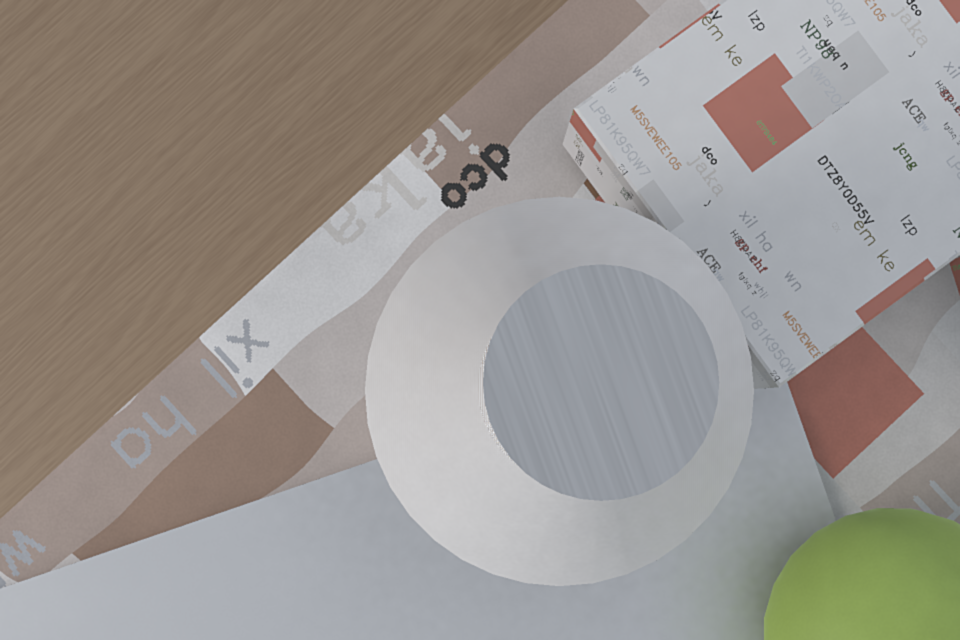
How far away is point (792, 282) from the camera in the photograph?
1.479 feet

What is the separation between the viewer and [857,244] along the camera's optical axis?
0.451 m

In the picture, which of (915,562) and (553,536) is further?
(915,562)

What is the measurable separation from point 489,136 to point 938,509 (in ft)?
0.588

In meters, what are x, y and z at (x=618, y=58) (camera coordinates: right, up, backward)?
(0.043, 0.081, -0.521)

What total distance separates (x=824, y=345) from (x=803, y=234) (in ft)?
0.100

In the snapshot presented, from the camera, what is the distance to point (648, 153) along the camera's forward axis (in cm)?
45.3

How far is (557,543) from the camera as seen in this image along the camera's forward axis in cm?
30.3

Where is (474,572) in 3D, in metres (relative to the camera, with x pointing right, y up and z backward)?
(-0.002, -0.077, -0.511)

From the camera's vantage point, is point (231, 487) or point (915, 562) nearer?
point (915, 562)

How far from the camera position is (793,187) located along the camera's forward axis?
0.452 meters

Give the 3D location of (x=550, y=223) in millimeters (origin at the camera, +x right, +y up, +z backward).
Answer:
(13, 18, -314)

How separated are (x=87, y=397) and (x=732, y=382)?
114.3 centimetres

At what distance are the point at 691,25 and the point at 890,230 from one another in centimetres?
7.7

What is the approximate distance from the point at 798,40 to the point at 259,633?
0.236 meters

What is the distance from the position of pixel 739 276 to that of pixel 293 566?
16.5cm

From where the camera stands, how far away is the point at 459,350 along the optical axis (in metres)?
0.287

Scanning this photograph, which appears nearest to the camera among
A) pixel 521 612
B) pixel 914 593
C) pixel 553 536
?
pixel 553 536

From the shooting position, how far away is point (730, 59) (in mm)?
454

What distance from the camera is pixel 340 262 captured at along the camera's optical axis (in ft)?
1.699

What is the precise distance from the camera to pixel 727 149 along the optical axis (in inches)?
17.82

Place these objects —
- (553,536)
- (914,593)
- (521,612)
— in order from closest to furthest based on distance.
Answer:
(553,536)
(914,593)
(521,612)
